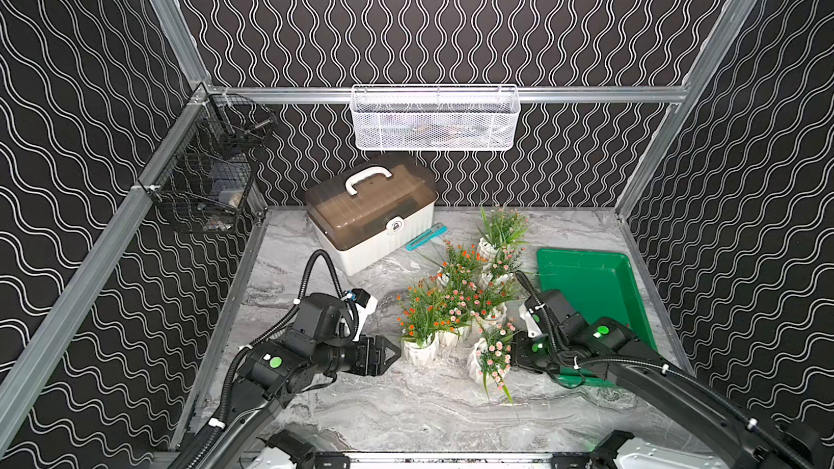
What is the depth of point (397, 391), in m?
0.867
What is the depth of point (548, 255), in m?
1.056
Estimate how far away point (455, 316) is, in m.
0.821
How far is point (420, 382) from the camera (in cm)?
87.9
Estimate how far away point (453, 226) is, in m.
1.182
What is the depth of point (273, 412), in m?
0.498
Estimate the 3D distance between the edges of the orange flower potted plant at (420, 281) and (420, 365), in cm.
19.1
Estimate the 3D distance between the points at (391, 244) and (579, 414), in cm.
61.6
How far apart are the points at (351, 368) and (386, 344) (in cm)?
7.0
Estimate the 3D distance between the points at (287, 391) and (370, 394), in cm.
38.4
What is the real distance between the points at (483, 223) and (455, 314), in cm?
31.3
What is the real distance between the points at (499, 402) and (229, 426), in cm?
58.3
